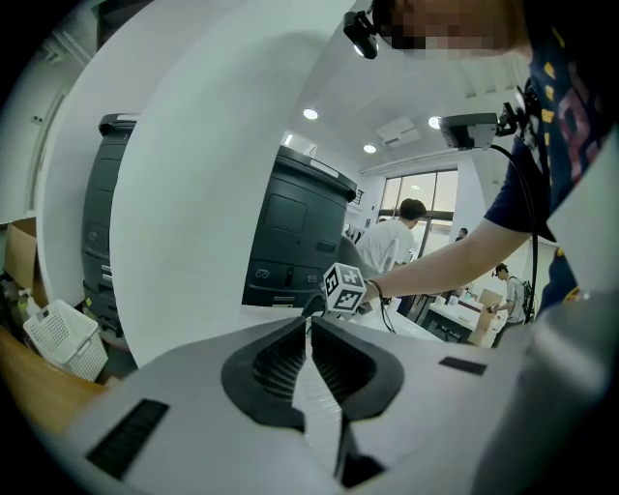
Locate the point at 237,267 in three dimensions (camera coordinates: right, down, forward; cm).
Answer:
(-10.8, 3.1, 20.6)

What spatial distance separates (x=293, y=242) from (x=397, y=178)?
24.022 ft

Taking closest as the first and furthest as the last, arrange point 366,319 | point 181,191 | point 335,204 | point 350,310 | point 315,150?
point 181,191, point 350,310, point 366,319, point 335,204, point 315,150

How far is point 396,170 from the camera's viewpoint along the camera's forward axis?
217.56 inches

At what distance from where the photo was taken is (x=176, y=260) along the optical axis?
155 millimetres

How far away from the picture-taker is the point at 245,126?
6.36 inches

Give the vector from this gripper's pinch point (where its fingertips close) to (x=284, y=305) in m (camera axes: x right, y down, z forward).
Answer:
(-0.117, 0.209, 0.514)

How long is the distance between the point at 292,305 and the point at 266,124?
0.658 m

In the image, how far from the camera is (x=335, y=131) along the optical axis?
4.877 metres

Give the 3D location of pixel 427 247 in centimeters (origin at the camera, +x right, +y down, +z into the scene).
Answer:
(422.6, 5.0, 442.0)

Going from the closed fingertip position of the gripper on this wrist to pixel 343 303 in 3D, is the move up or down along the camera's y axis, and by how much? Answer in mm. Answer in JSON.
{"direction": "down", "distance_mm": 65}

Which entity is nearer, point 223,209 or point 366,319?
point 223,209

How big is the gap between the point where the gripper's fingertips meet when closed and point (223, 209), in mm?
175

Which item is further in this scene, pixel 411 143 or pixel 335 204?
pixel 411 143

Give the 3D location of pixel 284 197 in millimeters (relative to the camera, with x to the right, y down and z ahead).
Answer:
(-93, -188, 539)

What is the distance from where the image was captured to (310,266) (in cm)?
65.2

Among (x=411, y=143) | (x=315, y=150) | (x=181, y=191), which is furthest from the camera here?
(x=315, y=150)

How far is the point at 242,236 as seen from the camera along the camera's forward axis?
0.660 ft

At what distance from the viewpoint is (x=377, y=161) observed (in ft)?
19.376

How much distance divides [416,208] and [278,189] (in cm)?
98.3

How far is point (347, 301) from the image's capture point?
0.290m

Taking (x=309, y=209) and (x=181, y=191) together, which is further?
(x=309, y=209)

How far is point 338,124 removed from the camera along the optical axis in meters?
4.432

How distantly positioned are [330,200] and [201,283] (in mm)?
581

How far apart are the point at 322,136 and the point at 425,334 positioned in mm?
6884

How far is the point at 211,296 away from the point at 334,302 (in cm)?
22.6

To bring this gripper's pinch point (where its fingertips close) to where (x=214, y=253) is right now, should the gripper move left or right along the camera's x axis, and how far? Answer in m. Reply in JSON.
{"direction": "left", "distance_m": 0.140}
